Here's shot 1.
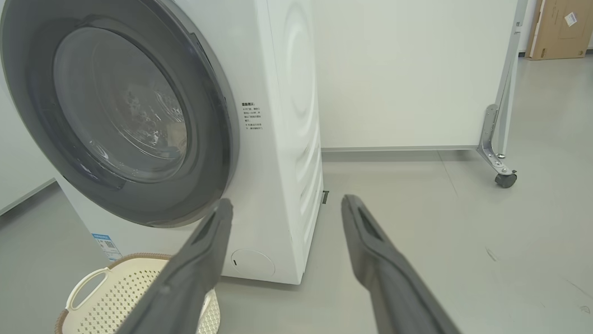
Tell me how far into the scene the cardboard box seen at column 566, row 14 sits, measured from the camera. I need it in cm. 213.2 cm
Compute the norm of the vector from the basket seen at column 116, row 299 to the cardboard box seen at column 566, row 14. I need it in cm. 331.1 cm
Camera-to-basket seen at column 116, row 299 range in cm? 62.3 cm
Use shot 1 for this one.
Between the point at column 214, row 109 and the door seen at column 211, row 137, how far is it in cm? 5.4 cm
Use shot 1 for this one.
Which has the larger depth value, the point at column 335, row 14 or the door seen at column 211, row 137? The point at column 335, row 14
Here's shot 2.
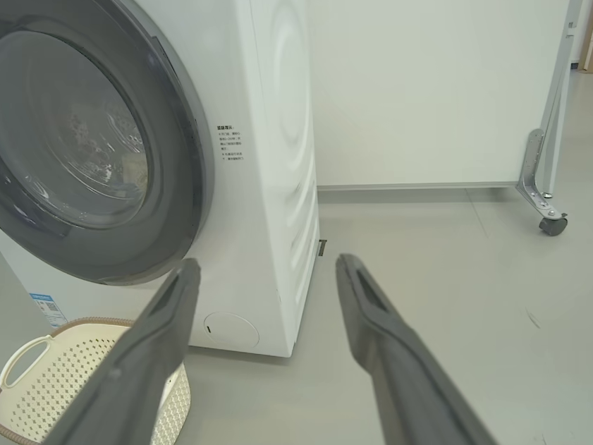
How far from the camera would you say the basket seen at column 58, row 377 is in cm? 61.2 cm
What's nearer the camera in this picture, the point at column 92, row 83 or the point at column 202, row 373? The point at column 92, row 83
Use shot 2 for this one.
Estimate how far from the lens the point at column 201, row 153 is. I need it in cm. 42.9 cm
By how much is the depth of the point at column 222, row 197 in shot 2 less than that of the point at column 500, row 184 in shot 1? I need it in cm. 45.3 cm
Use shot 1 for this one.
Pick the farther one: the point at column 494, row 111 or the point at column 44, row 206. The point at column 44, row 206
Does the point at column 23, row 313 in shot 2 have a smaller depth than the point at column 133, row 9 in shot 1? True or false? False
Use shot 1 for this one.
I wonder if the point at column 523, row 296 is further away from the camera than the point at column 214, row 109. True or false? True
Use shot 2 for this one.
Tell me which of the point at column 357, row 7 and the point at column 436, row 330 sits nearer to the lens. The point at column 436, row 330
